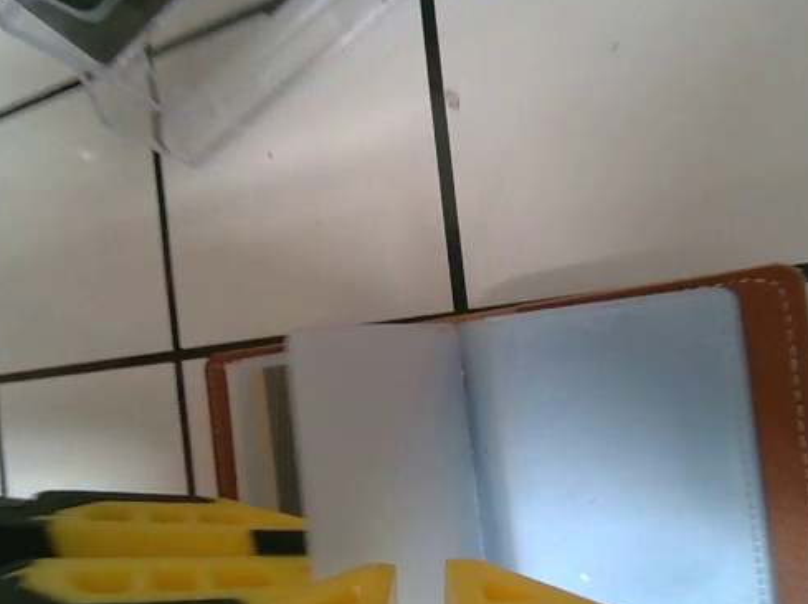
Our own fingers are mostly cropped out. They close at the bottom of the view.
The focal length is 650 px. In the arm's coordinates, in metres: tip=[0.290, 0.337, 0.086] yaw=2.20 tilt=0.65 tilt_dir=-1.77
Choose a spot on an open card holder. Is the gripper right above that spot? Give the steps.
Open card holder: pixel (607, 448)
Where the gripper would land: (545, 503)
Error right in the image ~ 0.014 m
Error up in the image ~ 0.014 m
Image right, in the arm's axes = (cos(yaw), sin(yaw)) = (cos(2.20), sin(2.20)) = (-0.589, 0.808)
Image up, in the arm's axes = (-sin(yaw), cos(yaw)) = (-0.808, -0.589)
Move = error right * image right + error up * image up = 0.014 * (-0.589, 0.808) + 0.014 * (-0.808, -0.589) = (-0.020, 0.003) m
New position = tip + move = (0.290, 0.337) + (-0.020, 0.003) = (0.270, 0.340) m
Distance to move = sqrt((-0.020)**2 + 0.003**2) = 0.02022 m
Lined up (within 0.02 m)? 0.02022 >= 0.02, so no
